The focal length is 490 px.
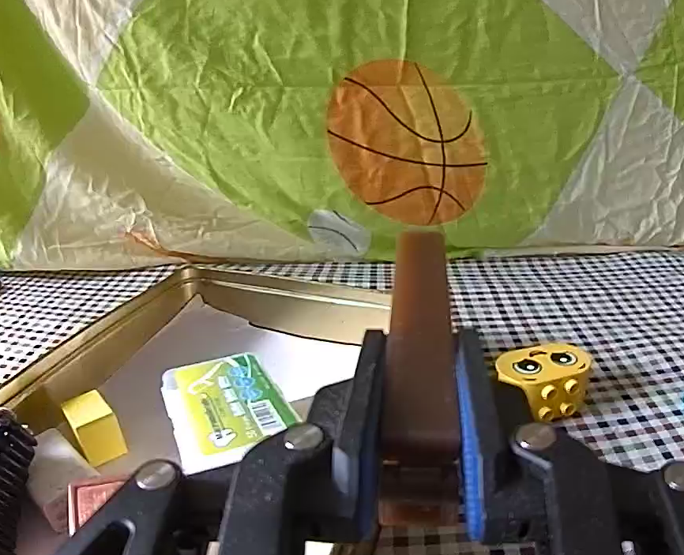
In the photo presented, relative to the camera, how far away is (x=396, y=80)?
0.405m

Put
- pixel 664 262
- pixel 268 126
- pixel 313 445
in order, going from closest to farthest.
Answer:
pixel 313 445 → pixel 268 126 → pixel 664 262

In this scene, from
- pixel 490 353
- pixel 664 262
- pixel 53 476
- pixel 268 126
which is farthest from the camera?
pixel 664 262

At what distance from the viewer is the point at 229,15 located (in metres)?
0.377

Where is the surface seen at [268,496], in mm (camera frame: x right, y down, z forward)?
(-12, 33, 67)

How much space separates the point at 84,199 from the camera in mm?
452

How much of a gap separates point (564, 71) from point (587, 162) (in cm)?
9.9

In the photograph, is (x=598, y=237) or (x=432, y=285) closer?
(x=432, y=285)

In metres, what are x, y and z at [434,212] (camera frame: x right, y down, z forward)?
(0.088, -0.062, 0.457)

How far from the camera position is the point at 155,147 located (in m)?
0.437

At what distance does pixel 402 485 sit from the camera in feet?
0.309

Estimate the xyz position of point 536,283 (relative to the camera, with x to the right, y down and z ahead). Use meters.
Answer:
(0.186, 0.008, 0.438)

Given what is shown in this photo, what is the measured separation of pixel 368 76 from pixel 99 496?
37.9 centimetres

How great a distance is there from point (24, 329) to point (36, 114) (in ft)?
0.711

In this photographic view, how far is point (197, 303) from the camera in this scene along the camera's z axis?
1.216 ft

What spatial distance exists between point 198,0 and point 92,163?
0.639 feet

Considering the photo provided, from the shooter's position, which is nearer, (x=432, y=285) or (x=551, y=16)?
(x=432, y=285)

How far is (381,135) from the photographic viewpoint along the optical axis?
0.425 m

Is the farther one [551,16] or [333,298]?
[551,16]

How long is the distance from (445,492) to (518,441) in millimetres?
26

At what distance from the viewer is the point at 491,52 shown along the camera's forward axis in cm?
39.7

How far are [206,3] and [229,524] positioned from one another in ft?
1.407

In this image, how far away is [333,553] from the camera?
0.449ft
